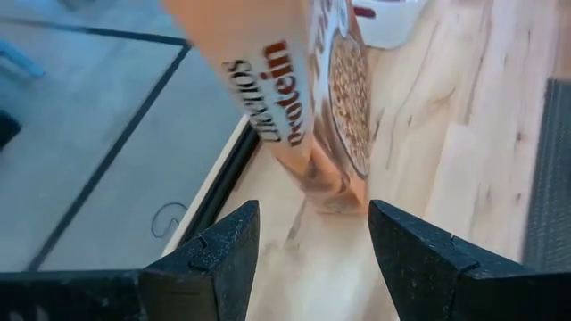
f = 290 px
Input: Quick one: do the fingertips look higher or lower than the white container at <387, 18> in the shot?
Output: lower
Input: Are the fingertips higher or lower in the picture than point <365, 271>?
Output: higher
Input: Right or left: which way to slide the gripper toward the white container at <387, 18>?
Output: right
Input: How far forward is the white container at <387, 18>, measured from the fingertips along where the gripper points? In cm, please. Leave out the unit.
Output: 32.8
